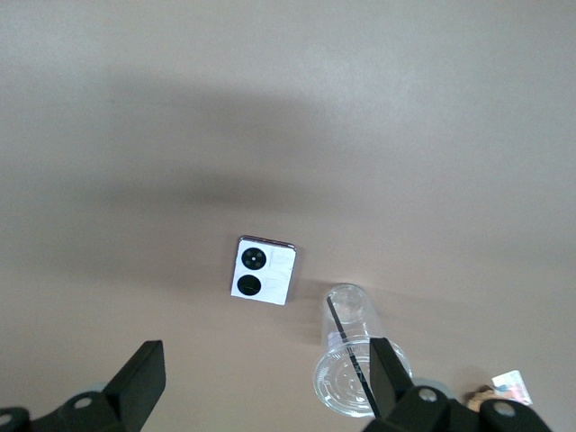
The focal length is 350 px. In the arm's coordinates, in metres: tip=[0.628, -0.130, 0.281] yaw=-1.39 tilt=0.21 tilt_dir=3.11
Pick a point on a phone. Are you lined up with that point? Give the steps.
Phone: pixel (265, 261)
Going straight down, the gripper lands at: (289, 194)
Gap right in the picture ≈ -0.031 m
Gap up in the picture ≈ -0.084 m
Picture right, in the arm's axes = (cos(yaw), sin(yaw)) = (cos(-1.39), sin(-1.39)) = (0.180, -0.984)
Picture up, in the arm's axes = (-sin(yaw), cos(yaw)) = (0.984, 0.180)
Move = gap right * picture right + gap up * picture up = -0.031 * (0.180, -0.984) + (-0.084) * (0.984, 0.180) = (-0.088, 0.015) m
Target = tip + move = (0.628, -0.130) + (-0.088, 0.015) = (0.540, -0.115) m
Length of the move = sqrt((-0.088)^2 + 0.015^2) = 0.089 m
Lined up (within 0.02 m)? 0.089 >= 0.02, so no
